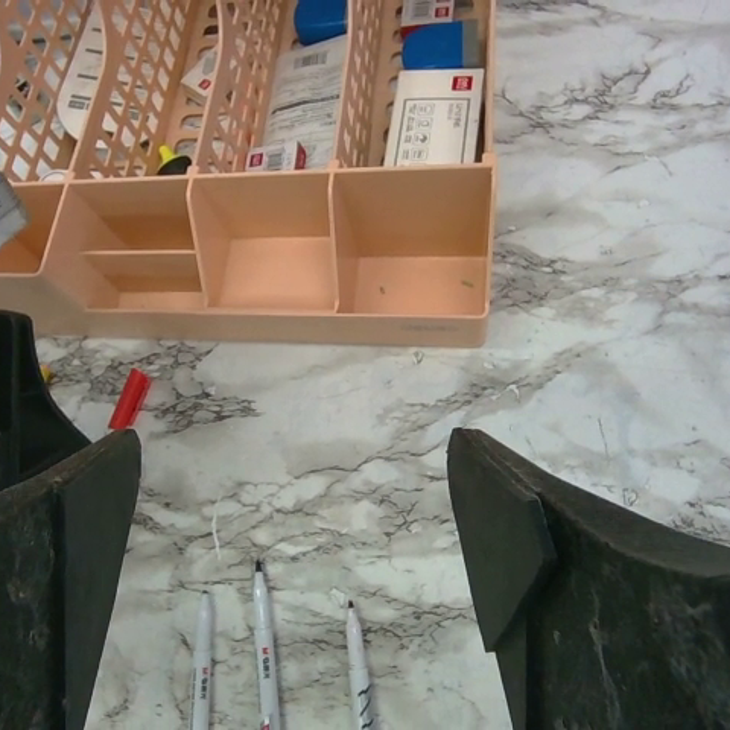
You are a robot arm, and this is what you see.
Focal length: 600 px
Question: To shift a digital zoom from framing the pen near (262, 604) to framing the blue cap near (444, 44), which horizontal direction must the view pan in the image, right or left?
Answer: right

Question: Which word, right or left, makes 'the blue cap near (444, 44) is not to the ___ of the gripper' false from the camera's view?
Answer: right

Question: If the robot collected items in top-down order as shown in the photo, which of the blue cap near (444, 44) or the pen near (262, 604) would be collected earlier?
Answer: the blue cap

